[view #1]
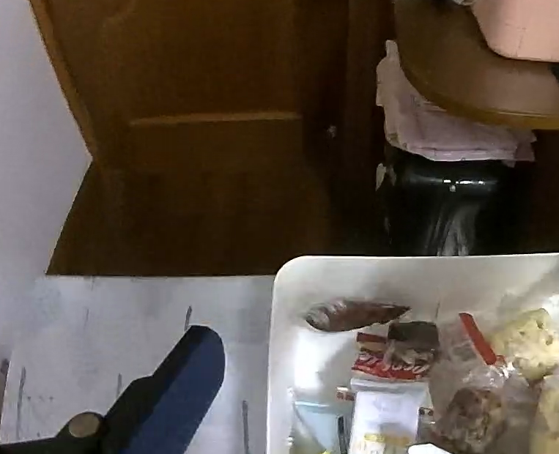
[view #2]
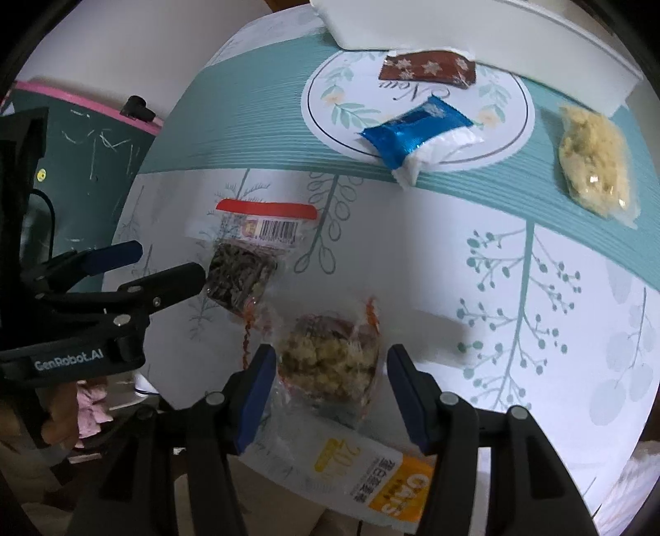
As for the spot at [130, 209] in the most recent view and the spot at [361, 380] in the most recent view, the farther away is the spot at [130, 209] in the most recent view.
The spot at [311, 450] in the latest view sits 12.5 centimeters from the camera.
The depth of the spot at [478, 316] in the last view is 11.7 centimeters.
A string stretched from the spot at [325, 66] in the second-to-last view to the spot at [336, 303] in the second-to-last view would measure 87.3 centimeters.
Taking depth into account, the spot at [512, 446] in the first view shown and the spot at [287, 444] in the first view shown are 15.6 centimeters apart.
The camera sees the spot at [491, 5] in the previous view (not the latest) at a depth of 48.0 centimeters.
